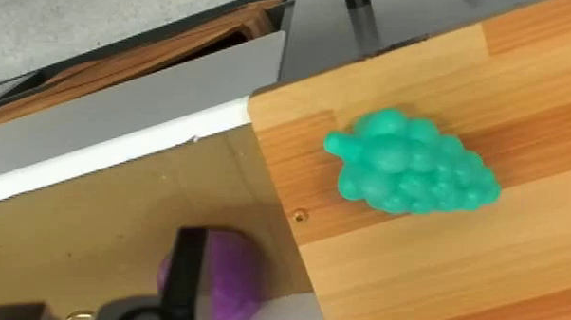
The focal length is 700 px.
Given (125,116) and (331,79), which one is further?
(125,116)

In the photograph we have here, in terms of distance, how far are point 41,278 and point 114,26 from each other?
20.22 inches

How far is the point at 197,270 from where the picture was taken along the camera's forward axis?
0.135 m

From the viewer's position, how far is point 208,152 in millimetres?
415

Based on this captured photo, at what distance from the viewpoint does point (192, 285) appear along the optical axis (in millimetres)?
128

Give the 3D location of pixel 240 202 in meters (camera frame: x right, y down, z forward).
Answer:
(-0.028, 0.026, 0.431)

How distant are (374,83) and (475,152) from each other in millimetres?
56

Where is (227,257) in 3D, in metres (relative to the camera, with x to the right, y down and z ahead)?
(-0.035, 0.058, 0.411)

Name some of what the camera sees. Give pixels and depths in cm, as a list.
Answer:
- green grapes (415, 163): 27.8 cm

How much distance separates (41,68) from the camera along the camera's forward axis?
3.043ft

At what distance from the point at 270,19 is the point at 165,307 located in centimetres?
52.3

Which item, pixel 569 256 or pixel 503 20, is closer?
pixel 503 20

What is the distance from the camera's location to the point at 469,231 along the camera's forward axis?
12.79 inches

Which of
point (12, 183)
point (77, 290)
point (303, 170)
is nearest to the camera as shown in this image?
point (303, 170)

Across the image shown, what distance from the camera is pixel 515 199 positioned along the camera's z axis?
0.319m

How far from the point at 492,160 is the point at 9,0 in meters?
0.762

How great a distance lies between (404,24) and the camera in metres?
0.350

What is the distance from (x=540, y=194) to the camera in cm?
31.7
